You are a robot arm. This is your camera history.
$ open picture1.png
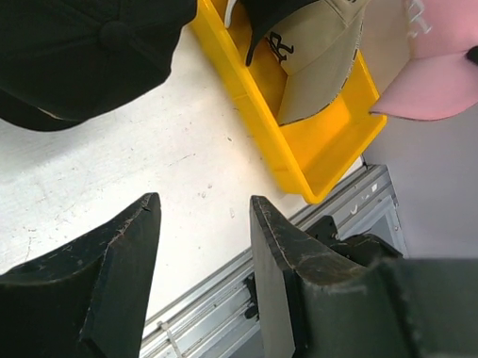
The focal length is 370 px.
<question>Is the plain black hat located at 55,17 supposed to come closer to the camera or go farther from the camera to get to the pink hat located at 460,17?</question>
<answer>Farther.</answer>
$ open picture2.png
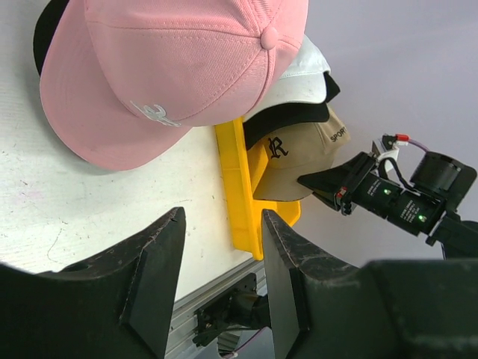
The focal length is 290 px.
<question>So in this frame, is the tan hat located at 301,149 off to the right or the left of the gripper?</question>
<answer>Right.</answer>
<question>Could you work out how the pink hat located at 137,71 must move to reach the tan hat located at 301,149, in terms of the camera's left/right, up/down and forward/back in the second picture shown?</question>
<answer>0.195 m right; 0.022 m down; 0.317 m forward.</answer>
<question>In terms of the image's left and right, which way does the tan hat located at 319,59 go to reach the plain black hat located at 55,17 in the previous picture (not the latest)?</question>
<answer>Left.</answer>
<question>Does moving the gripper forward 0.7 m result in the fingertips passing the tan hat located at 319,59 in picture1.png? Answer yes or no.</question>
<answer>Yes.</answer>
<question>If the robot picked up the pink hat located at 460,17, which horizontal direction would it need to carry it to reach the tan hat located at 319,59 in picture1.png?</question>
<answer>Left.</answer>
